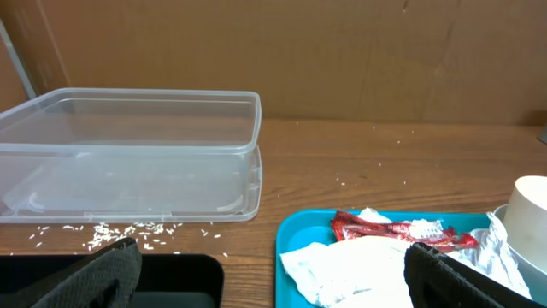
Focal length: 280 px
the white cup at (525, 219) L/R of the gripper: right
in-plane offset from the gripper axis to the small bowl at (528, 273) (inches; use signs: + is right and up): 8.8, -5.0
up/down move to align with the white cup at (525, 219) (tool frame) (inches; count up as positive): -3.5
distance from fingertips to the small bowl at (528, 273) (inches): 10.8
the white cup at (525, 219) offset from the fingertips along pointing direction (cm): 12.7
